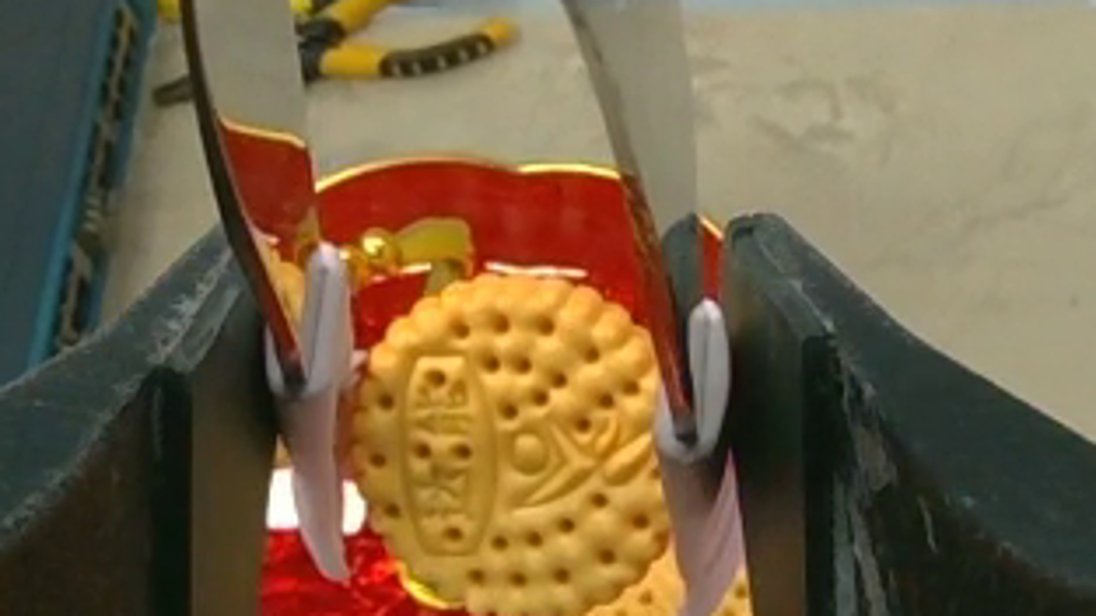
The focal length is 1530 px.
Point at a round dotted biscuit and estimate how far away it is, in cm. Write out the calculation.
Pixel: (509, 383)
Opposite edges: (348, 446), (653, 446)
Apparent size = 653 - 348 = 305 px
Physical size ≈ 2.6 cm
Depth = focal length × physical size / apparent size = 1530 × 2.6 / 305 = 13.0 cm
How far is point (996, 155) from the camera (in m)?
0.591
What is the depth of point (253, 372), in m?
0.120
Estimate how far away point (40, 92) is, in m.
0.647
